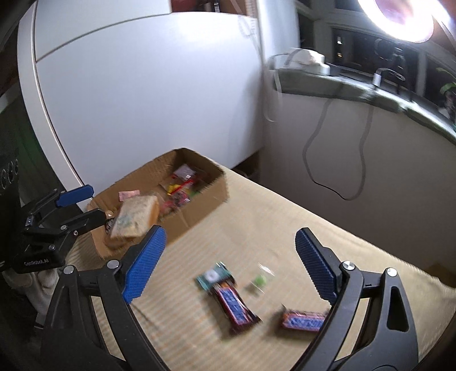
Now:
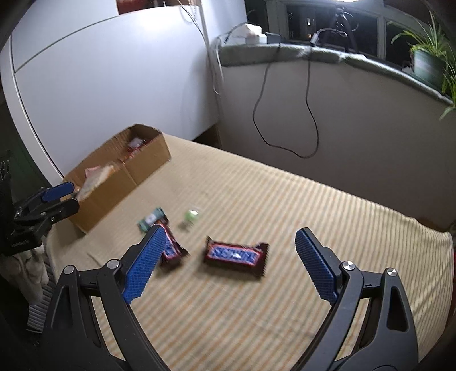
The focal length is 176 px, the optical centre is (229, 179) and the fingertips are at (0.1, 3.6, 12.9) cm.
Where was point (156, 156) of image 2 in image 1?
[215, 198]
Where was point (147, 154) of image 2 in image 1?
[206, 197]
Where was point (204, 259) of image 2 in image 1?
[278, 327]
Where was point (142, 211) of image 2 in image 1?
[199, 263]
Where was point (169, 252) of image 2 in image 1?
[239, 318]
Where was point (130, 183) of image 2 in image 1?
[181, 225]
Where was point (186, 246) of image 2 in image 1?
[257, 312]
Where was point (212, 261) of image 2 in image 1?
[287, 328]
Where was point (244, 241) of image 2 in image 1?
[317, 309]
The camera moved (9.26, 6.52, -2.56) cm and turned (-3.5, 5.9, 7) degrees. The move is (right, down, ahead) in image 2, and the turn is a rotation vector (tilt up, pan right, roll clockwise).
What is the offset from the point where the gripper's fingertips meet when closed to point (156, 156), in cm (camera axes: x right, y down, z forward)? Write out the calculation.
Match in image 1: (215, 198)
Lens distortion: too large to triangulate
Depth ≈ 32.9 cm
Right of the camera ≈ -14.5 cm
Down from the camera ≈ -4.7 cm
From the fingertips = (right, down, depth) − fingertips = (-14.5, -4.7, 32.9) − (0.1, 3.6, 12.9) = (-14.6, -8.3, 20.0) cm
Between the fingers? no
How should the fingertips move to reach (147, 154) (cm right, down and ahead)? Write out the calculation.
Match in image 1: (206, 197)
Lens distortion: too large to triangulate
Depth ≈ 30.8 cm
Right of the camera ≈ -15.6 cm
Down from the camera ≈ -4.8 cm
From the fingertips = (right, down, depth) − fingertips = (-15.6, -4.8, 30.8) − (0.1, 3.6, 12.9) = (-15.7, -8.4, 17.9) cm
Between the fingers? no
